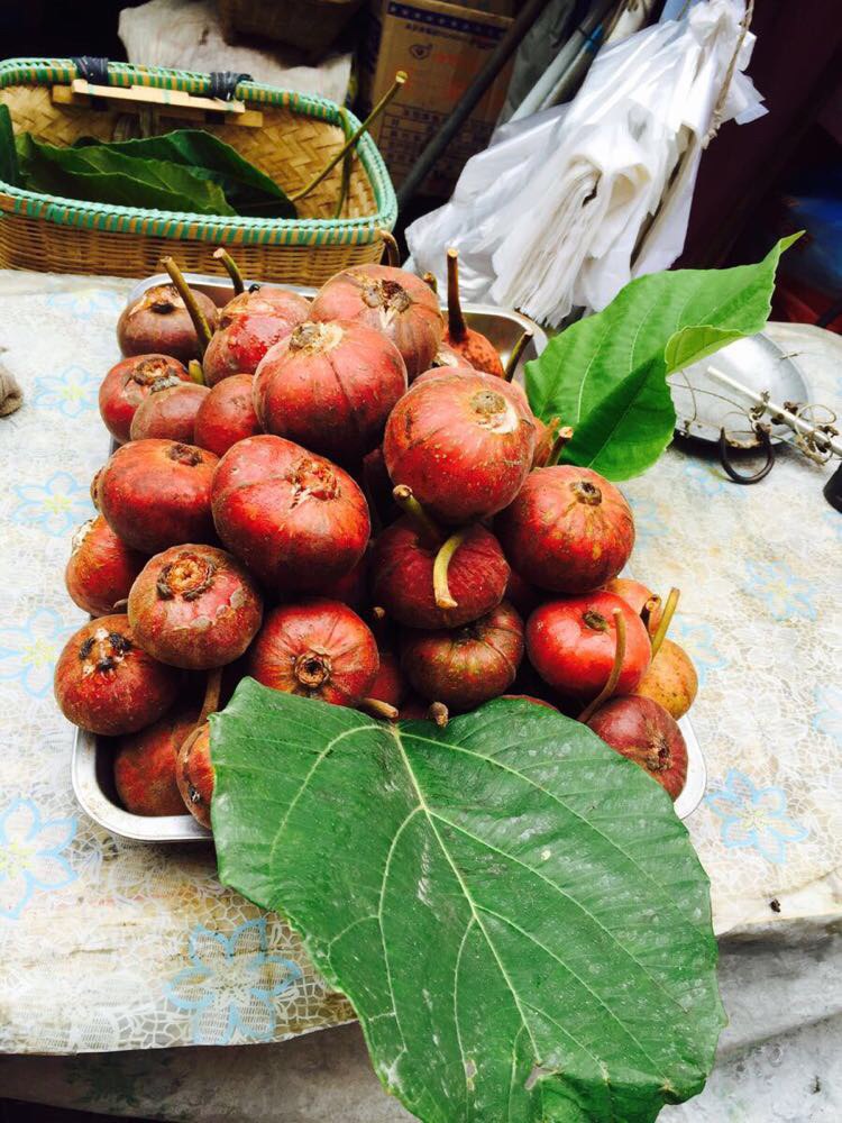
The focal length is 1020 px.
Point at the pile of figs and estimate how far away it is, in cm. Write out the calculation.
Pixel: (347, 536)
Edge pixels: (95, 482), (670, 608)
Span in the image = sqrt((670 - 95)^2 + (608 - 482)^2) = 589 px
True span: about 23.2 cm
Distance = focal length * true span / span in the image = 1020 * 23.2 / 589 = 40.2 cm
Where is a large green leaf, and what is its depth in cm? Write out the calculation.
Pixel: (643, 357)
Edge pixels: (563, 454), (792, 238)
Span in the image = sqrt((792 - 563)^2 + (454 - 238)^2) = 315 px
True span: about 15.8 cm
Distance = focal length * true span / span in the image = 1020 * 15.8 / 315 = 51.2 cm
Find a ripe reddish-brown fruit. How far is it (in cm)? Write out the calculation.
Pixel: (289, 513)
Edge pixels: (222, 457), (353, 567)
Span in the image = sqrt((353 - 222)^2 + (567 - 457)^2) = 171 px
True span: about 6.2 cm
Distance = focal length * true span / span in the image = 1020 * 6.2 / 171 = 37.0 cm
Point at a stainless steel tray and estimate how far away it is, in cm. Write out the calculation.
Pixel: (183, 825)
Edge pixels: (120, 834), (538, 327)
Span in the image = sqrt((538 - 120)^2 + (834 - 327)^2) = 657 px
True span: about 26.3 cm
Distance = focal length * true span / span in the image = 1020 * 26.3 / 657 = 40.8 cm
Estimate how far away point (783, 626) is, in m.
0.638
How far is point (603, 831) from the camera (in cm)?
37.8
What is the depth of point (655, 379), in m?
0.478
